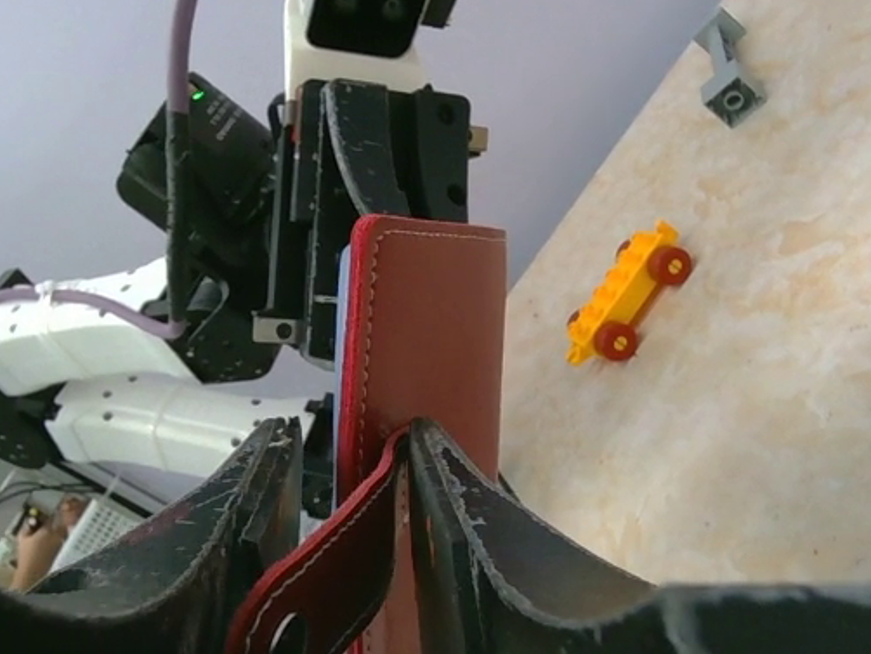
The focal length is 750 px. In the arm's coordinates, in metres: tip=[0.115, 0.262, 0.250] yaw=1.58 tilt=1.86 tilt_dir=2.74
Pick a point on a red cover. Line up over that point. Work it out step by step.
Red cover: at (427, 268)
Spot straight below the gripper: below the image
Error right in the image ≈ 0.033 m
Error up in the image ≈ 0.012 m
Image right, in the arm's axes = (cos(yaw), sin(yaw)) = (cos(1.58), sin(1.58)) = (-0.009, 1.000)
Image up, in the arm's axes = (-sin(yaw), cos(yaw)) = (-1.000, -0.009)
Move = error right × image right + error up × image up = 0.033 × (-0.009, 1.000) + 0.012 × (-1.000, -0.009) = (-0.012, 0.033) m
Target = tip + move = (0.115, 0.262) + (-0.012, 0.033) = (0.103, 0.295) m
Distance to move = √((-0.012)² + 0.033²) = 0.035 m
Lined up before the move (within 0.02 m)? 0.035 ≥ 0.02, so no
